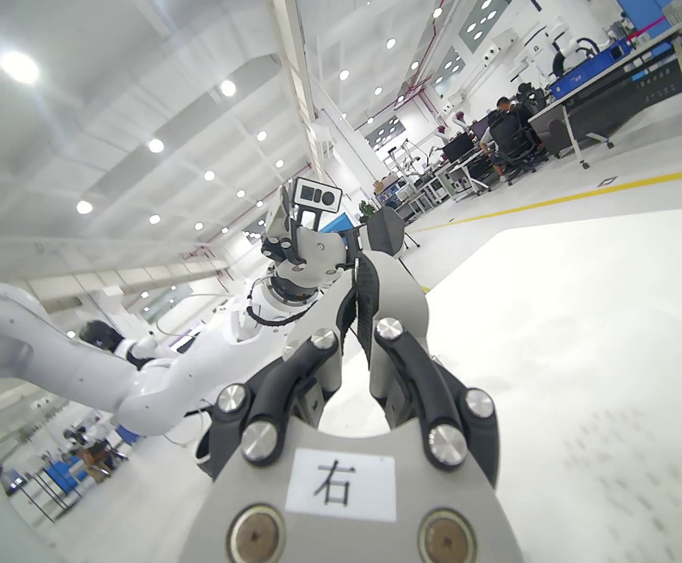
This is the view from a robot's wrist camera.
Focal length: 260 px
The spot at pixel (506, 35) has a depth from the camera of 5.13 meters.
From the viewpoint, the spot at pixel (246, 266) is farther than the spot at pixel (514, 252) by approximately 6.03 meters.
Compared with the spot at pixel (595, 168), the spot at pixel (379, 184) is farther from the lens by 3.74 meters.
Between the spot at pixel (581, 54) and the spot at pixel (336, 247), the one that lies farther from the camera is the spot at pixel (581, 54).
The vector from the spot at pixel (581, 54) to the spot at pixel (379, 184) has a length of 3.90 meters.
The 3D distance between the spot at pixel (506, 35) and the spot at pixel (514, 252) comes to 7.54 meters.
